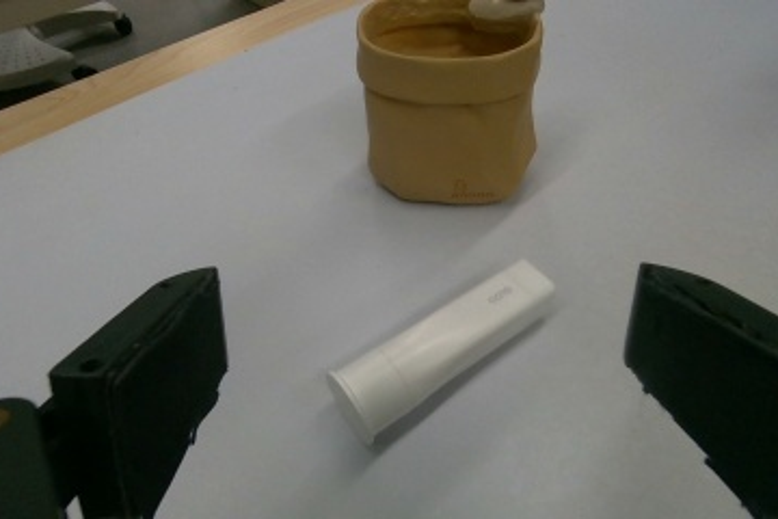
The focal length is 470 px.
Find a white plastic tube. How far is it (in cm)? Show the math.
Location: (439, 344)
Edge pixels: (426, 319), (464, 371)
Span in pixels = √((464 − 426)² + (371 − 319)²) = 64 px
Real span ≈ 2.3 cm
Distance = focal length × real span / span in pixels = 470 × 2.3 / 64 = 16.9 cm
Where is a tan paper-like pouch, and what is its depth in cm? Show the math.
Location: (450, 102)
Edge pixels: (366, 102), (532, 102)
Span in pixels = 532 − 366 = 166 px
Real span ≈ 7.0 cm
Distance = focal length × real span / span in pixels = 470 × 7.0 / 166 = 19.8 cm
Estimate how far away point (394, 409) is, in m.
0.153
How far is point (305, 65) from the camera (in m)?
0.326
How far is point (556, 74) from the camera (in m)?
0.306
